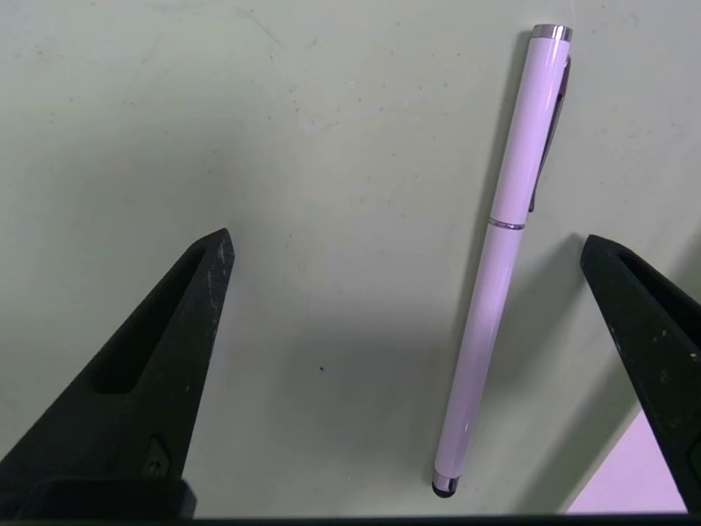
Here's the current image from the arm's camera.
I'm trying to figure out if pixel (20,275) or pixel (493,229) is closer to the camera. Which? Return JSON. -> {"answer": "pixel (493,229)"}
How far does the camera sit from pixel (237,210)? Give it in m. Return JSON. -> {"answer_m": 0.129}
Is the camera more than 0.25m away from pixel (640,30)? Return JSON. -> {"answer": false}
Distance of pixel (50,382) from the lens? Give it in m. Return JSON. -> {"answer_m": 0.152}
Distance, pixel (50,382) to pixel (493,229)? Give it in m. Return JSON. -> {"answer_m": 0.144}
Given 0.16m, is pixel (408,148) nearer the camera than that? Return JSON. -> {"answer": true}
